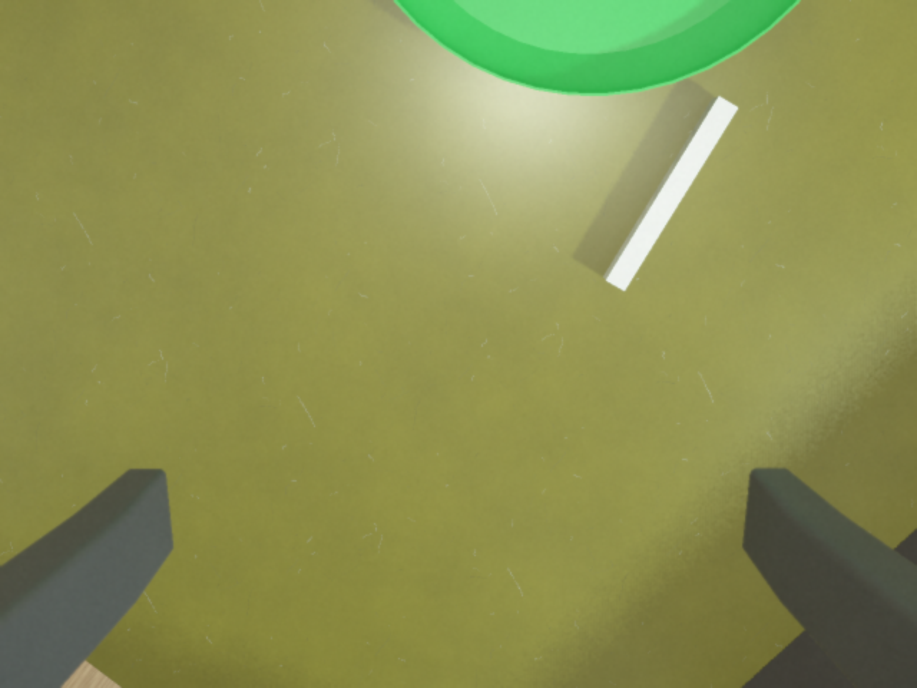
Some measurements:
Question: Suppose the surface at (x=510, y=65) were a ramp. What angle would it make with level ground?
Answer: 41°

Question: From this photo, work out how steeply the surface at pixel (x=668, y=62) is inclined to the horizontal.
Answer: 39°

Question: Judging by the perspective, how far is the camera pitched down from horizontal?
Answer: 77°

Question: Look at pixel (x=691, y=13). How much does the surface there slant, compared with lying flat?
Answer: 0°

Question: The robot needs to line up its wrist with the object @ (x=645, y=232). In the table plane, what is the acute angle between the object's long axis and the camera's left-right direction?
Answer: 61°

